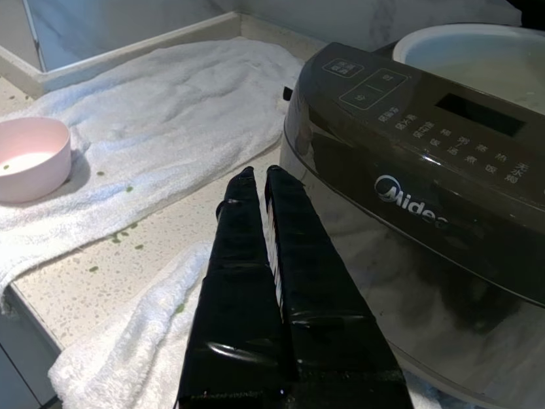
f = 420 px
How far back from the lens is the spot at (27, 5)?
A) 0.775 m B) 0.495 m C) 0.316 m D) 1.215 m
B

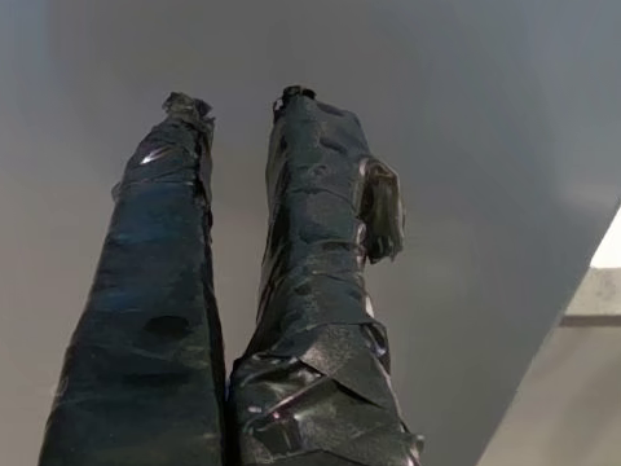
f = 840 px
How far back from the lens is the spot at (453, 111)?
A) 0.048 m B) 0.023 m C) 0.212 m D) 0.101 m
C

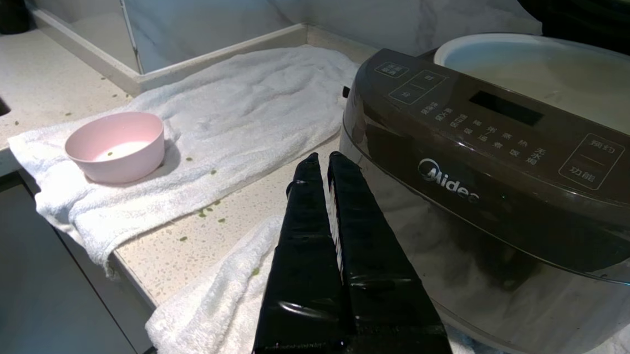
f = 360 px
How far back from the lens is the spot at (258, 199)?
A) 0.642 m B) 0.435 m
B

